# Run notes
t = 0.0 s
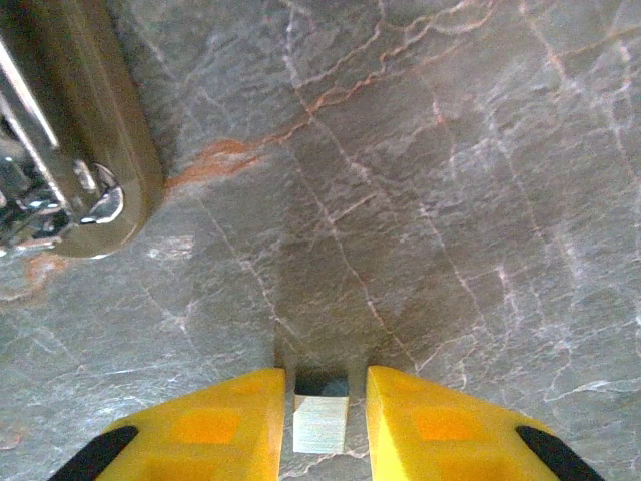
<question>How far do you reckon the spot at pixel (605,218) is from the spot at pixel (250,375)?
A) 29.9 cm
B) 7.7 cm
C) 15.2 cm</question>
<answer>B</answer>
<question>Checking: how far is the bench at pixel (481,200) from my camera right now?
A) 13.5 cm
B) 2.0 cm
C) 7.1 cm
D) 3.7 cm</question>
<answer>C</answer>
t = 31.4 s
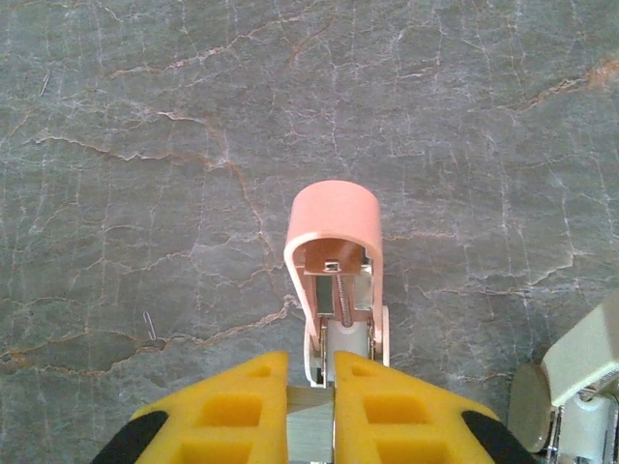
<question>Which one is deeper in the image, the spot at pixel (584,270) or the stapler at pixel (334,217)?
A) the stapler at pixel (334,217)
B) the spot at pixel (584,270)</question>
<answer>B</answer>
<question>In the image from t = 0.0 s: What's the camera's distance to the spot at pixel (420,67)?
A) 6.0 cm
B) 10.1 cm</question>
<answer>A</answer>
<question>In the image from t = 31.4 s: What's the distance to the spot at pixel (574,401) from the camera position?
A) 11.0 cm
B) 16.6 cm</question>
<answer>A</answer>
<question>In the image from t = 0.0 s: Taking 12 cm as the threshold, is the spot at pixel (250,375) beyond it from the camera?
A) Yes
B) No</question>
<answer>B</answer>
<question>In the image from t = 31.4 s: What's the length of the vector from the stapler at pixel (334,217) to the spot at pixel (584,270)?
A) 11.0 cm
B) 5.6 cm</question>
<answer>A</answer>
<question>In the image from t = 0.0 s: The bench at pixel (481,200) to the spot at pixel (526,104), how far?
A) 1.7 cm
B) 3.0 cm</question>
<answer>A</answer>
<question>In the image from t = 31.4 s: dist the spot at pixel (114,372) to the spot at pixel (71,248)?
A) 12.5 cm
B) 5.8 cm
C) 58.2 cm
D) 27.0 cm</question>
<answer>B</answer>
